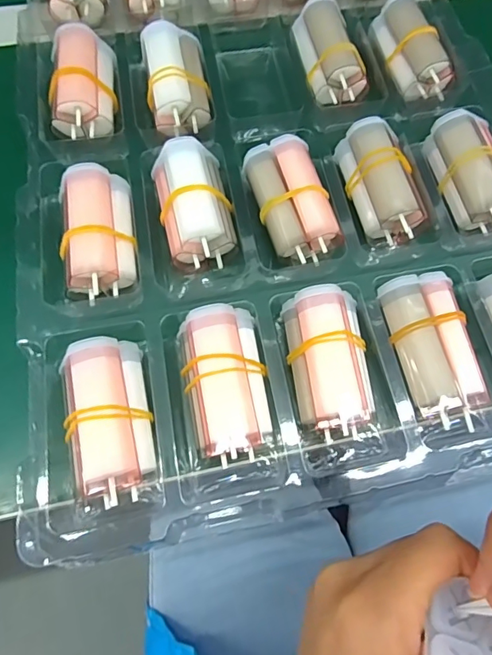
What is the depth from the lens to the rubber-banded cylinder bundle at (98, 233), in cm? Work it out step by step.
Edge pixels: (85, 163), (92, 303)
Physical size across the line of sight ~ 7.2 cm
Size in the image = sqrt((92 - 85)**2 + (303 - 163)**2) = 140 px
Focal length ~ 460 px
Distance from the camera = focal length * physical size / size in the image = 460 * 7.2 / 140 = 23.7 cm
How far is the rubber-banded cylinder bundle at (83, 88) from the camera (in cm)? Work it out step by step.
Edge pixels: (78, 23), (85, 139)
Physical size across the line of sight ~ 6.8 cm
Size in the image = sqrt((85 - 78)**2 + (139 - 23)**2) = 116 px
Distance from the camera = focal length * physical size / size in the image = 460 * 6.8 / 116 = 27.0 cm
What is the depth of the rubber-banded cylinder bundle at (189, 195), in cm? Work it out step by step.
Edge pixels: (174, 137), (198, 269)
Physical size across the line of sight ~ 7.1 cm
Size in the image = sqrt((198 - 174)**2 + (269 - 137)**2) = 134 px
Distance from the camera = focal length * physical size / size in the image = 460 * 7.1 / 134 = 24.4 cm
